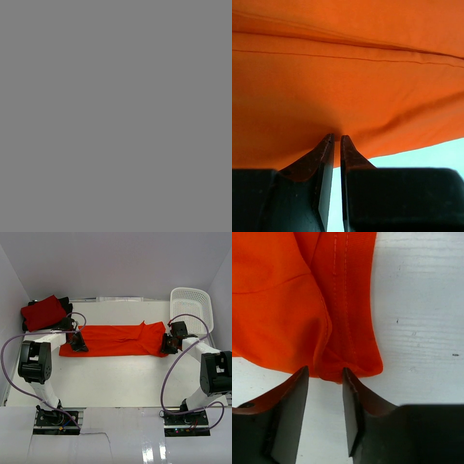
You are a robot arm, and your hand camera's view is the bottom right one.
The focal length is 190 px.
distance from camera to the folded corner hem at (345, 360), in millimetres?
Approximately 158 millimetres
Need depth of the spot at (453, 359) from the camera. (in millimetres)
Approximately 153 millimetres
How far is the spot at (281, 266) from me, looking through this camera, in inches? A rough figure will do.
Approximately 5 inches
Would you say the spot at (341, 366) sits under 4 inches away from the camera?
No
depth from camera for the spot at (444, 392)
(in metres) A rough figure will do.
Approximately 0.16 metres
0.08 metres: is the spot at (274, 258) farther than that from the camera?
Yes
